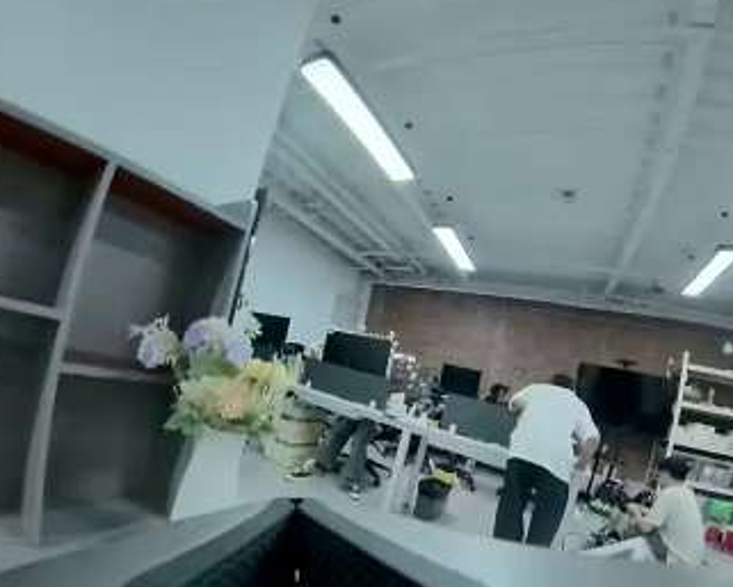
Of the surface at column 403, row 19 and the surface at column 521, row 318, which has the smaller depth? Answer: Closer: the surface at column 403, row 19
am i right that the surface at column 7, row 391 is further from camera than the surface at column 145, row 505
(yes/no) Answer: no
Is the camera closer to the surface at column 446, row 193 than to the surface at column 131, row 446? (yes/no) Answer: no
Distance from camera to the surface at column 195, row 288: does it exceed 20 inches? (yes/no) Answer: yes
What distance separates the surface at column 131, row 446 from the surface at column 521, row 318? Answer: My estimate is 202.6 inches.
